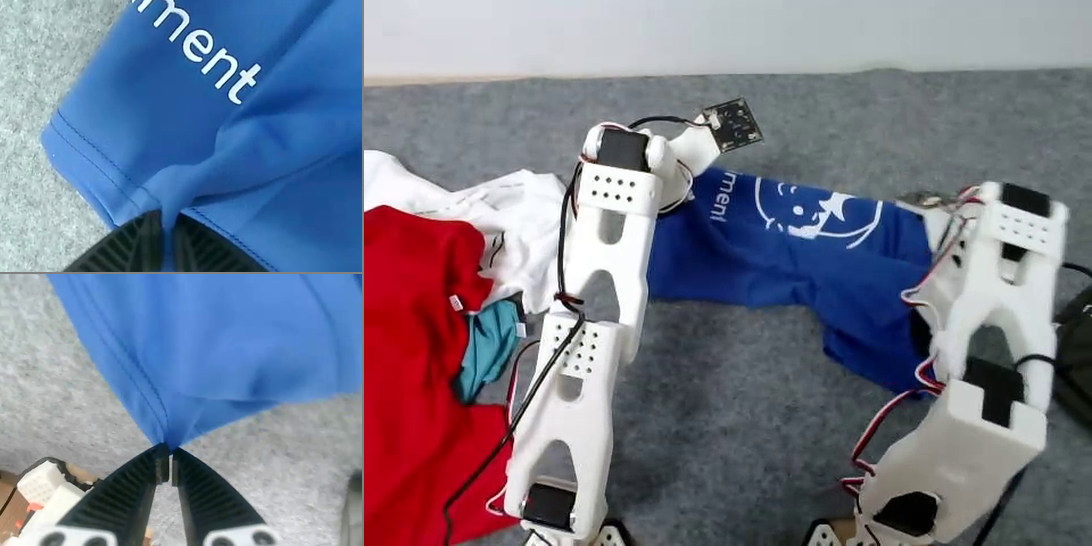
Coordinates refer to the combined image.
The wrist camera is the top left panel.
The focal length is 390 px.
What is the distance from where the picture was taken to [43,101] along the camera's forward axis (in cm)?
21.1

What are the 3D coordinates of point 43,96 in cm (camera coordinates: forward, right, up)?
(21.1, -7.3, 2.1)

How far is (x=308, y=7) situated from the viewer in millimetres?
150

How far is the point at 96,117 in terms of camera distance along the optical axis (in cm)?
17.5

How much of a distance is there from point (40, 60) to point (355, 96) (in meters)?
0.15

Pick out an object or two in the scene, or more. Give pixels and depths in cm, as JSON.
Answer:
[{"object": "printed letters", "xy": [199, 54], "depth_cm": 16.2}]

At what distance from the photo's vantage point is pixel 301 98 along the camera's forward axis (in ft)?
0.49

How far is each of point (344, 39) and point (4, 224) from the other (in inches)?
7.95

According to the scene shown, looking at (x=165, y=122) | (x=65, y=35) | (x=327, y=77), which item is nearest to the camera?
(x=327, y=77)

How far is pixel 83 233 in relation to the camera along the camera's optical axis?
0.694ft

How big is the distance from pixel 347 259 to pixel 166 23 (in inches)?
4.71

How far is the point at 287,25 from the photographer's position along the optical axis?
0.501ft

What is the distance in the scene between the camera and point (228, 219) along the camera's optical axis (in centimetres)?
16.0

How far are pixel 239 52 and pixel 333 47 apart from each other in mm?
35

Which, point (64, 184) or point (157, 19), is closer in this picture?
point (157, 19)

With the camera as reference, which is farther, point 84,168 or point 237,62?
point 84,168

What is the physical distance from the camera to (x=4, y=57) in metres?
0.22

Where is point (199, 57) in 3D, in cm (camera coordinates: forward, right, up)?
(16.2, 0.8, 3.2)
